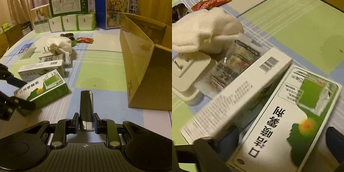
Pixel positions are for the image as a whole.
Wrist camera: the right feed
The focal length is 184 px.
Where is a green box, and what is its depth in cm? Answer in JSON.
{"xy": [291, 123], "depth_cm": 15.2}
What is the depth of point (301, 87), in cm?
16.8
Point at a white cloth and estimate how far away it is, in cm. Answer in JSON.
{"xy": [202, 32], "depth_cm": 18.5}
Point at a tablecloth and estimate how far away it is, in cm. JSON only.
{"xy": [308, 20], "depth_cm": 26.7}
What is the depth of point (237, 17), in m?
0.280
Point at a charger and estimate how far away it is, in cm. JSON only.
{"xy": [188, 76], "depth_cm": 19.0}
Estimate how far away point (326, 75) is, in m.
0.214
